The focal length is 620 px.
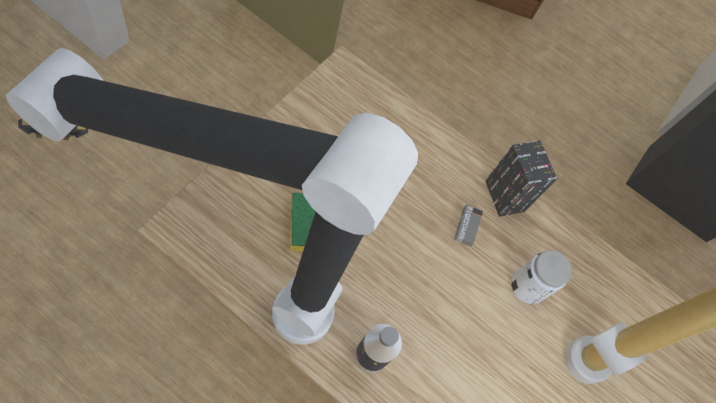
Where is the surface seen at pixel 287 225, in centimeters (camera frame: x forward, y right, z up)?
(121.0, -13.9, -4.8)

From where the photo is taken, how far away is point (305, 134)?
0.636 metres

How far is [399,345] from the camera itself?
3.372 ft

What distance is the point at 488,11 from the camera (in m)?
2.677

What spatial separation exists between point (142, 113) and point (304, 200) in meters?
0.516

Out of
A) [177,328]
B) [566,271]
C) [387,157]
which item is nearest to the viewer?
[387,157]

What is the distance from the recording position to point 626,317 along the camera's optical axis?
125.0 centimetres

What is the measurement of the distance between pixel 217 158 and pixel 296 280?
11.82 inches

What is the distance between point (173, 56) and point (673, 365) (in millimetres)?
1909

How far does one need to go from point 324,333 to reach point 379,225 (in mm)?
252

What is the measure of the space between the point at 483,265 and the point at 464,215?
0.352 ft

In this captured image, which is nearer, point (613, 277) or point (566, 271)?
point (566, 271)

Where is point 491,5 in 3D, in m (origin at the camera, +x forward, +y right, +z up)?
(2.693, 0.581, 0.853)

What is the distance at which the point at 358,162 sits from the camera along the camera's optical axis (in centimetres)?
58.6

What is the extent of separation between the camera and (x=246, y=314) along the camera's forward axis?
3.683 feet

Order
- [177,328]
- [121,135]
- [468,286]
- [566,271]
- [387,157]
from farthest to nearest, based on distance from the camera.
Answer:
1. [177,328]
2. [468,286]
3. [566,271]
4. [121,135]
5. [387,157]

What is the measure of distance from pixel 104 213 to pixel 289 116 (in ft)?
3.244

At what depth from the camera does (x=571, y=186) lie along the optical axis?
2360mm

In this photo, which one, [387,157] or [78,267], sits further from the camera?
[78,267]

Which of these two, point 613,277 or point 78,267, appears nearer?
point 613,277

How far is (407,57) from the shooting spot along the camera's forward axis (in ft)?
8.174

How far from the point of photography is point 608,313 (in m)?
1.247

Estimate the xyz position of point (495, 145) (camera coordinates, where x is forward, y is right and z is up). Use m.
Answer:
(2.381, 0.529, 0.217)
